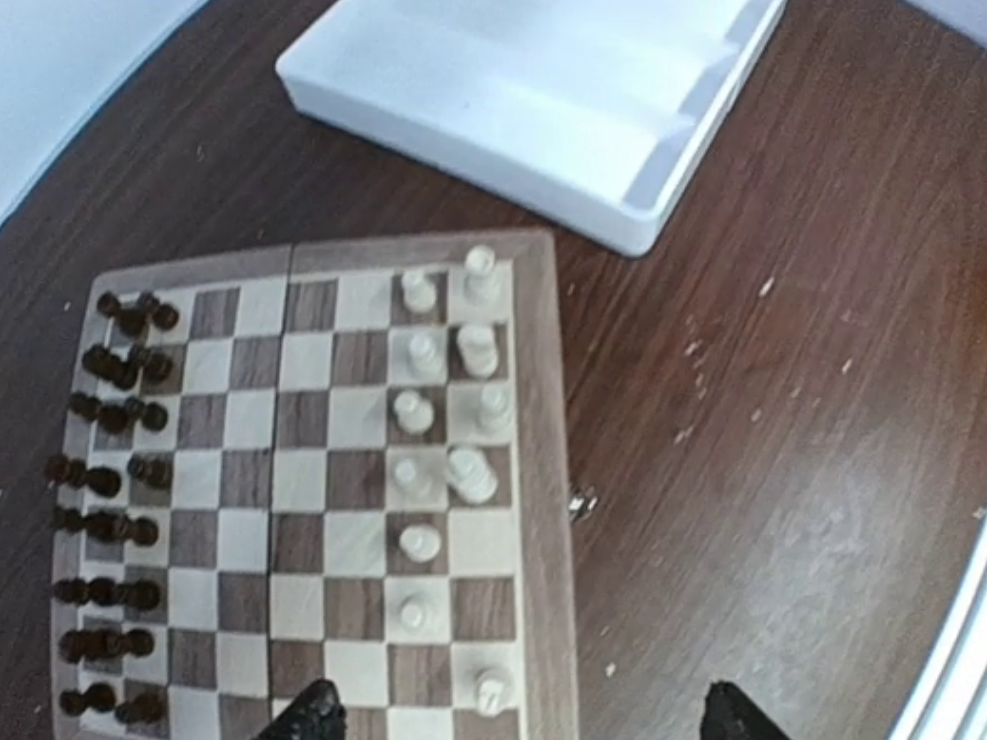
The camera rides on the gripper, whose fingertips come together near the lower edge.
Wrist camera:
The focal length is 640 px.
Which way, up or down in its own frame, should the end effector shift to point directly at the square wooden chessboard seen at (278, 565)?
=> down
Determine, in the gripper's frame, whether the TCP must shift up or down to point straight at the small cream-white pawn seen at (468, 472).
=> down
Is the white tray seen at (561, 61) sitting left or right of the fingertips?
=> right
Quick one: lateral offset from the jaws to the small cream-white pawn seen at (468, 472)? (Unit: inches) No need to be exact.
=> 1 inch left
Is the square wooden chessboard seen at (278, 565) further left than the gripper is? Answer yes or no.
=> yes
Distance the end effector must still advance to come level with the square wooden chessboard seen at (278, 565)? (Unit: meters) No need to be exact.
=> 0.16 meters
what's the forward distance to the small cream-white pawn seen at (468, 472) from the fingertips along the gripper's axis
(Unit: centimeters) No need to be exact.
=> 18 centimeters
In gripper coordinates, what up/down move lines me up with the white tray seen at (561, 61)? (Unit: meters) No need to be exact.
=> up: 0.12 meters
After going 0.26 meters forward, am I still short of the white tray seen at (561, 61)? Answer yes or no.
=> yes
